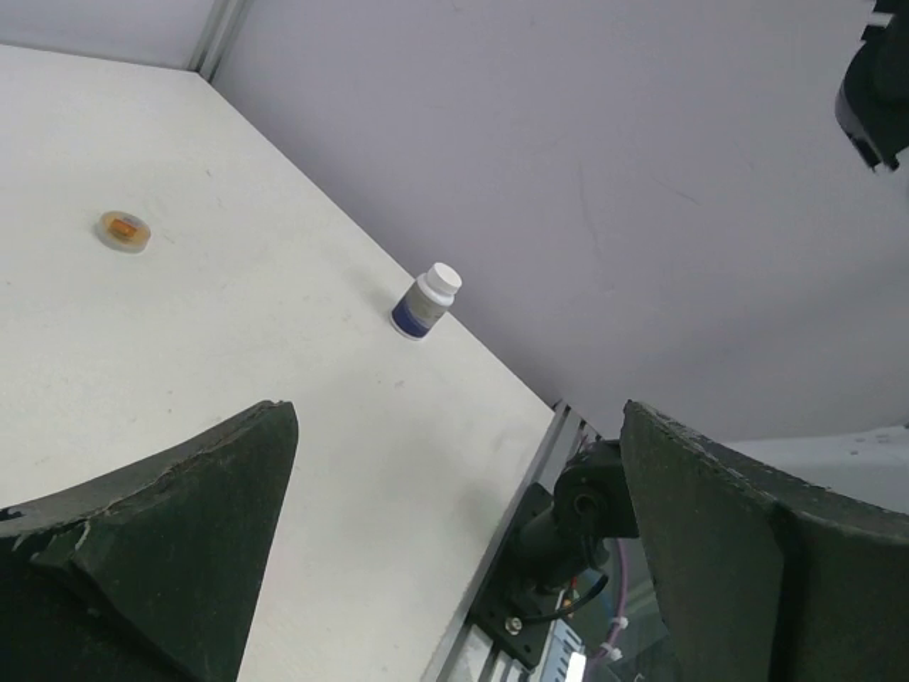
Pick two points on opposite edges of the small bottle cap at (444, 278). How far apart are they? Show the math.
True size: about 3.8 cm
Edges: (428, 272), (460, 284)
Size in pixels = sqrt((460 - 428)^2 + (284 - 272)^2) = 34 px
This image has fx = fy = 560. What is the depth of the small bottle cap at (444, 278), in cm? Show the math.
Depth = focal length * true size / size in pixels = 560 * 3.8 / 34 = 62.6 cm
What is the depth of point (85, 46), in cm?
66.6
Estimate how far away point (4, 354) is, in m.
0.355
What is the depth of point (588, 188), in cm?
69.5
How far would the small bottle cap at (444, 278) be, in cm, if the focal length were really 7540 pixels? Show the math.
Depth = focal length * true size / size in pixels = 7540 * 3.8 / 34 = 842.7 cm
